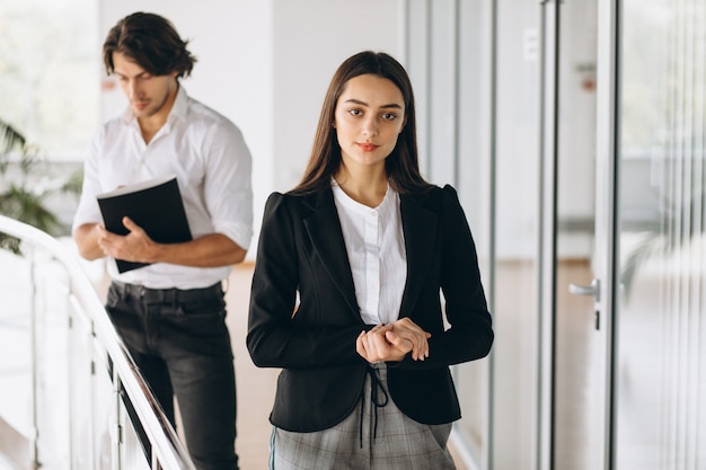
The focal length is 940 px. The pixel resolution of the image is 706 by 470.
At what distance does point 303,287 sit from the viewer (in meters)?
1.72

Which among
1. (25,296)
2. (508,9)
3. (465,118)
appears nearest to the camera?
(508,9)

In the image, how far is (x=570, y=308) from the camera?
9.46 feet

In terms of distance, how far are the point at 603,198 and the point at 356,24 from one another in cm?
780

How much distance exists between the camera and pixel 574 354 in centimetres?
285

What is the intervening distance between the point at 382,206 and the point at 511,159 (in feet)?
6.36

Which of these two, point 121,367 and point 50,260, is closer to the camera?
point 121,367

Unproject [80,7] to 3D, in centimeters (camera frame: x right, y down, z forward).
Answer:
(-370, -310, 1277)

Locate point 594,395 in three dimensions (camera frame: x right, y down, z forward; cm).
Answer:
(68, 45, 265)

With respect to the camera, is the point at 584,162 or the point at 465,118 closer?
the point at 584,162

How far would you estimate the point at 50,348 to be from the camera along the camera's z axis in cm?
461

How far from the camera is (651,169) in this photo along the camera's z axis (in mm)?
2215

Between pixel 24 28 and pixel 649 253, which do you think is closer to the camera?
pixel 649 253

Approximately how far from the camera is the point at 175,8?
10.7 meters

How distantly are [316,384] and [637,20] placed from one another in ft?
4.13

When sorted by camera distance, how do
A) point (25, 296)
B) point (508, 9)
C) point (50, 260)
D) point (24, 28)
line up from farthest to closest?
1. point (24, 28)
2. point (50, 260)
3. point (25, 296)
4. point (508, 9)

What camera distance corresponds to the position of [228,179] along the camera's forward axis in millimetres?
2809

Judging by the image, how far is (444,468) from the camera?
175 centimetres

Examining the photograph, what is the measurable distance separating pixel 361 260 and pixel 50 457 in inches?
128

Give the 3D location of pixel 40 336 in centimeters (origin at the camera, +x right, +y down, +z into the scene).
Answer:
(-151, 49, 454)

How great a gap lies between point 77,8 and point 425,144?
331 inches

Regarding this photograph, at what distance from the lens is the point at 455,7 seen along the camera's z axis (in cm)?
478

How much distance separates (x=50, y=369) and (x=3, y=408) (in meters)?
0.69
